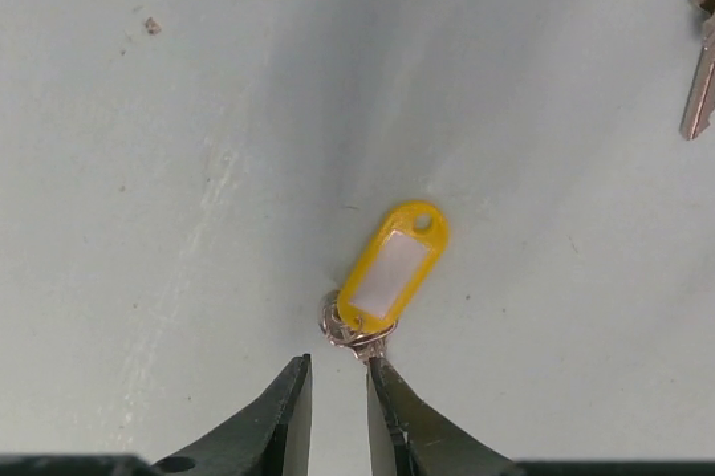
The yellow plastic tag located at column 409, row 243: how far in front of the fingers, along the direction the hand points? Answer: About 4.1 centimetres.
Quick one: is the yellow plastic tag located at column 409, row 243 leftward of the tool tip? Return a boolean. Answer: False
